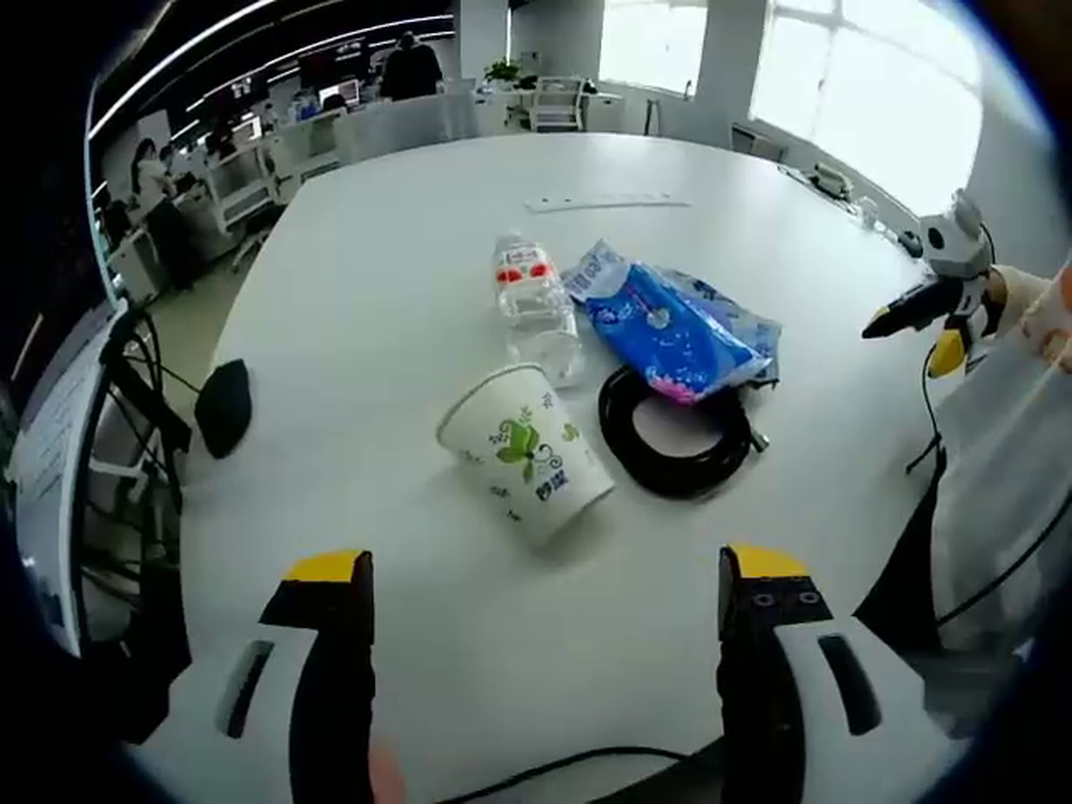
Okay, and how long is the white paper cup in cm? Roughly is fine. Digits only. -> 8
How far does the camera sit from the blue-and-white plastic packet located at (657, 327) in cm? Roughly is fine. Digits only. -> 26
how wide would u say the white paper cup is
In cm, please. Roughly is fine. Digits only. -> 6
